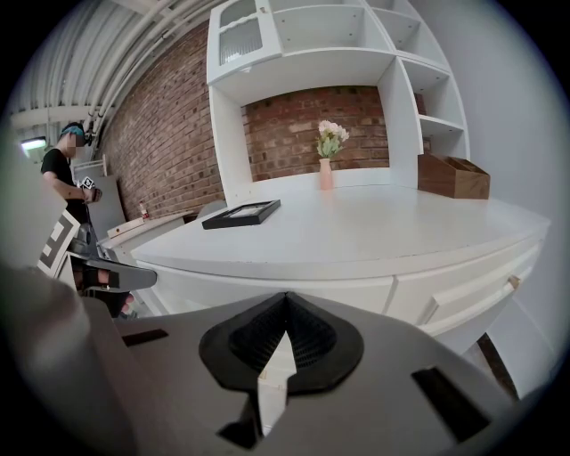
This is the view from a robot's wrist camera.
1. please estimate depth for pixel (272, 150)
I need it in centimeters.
67.9 cm.
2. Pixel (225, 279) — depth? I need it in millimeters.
112 mm.
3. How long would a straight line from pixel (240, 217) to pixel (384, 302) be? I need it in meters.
0.204 m.
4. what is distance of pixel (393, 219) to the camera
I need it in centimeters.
14.4 cm.
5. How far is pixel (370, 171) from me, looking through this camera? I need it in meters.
0.546 m.
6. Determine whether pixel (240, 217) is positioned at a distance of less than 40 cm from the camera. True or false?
True.
